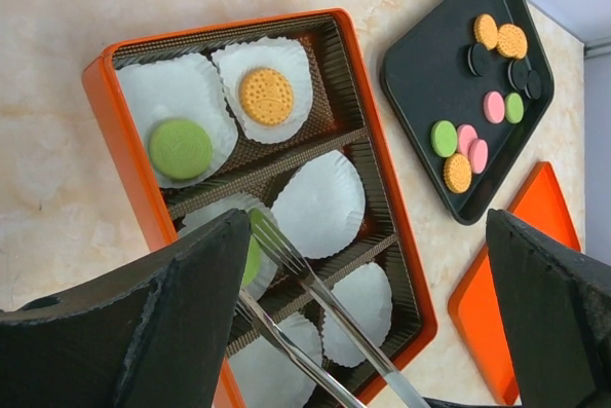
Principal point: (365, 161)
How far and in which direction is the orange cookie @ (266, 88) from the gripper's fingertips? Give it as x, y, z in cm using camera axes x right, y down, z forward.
(-8.2, -7.9, 21.7)

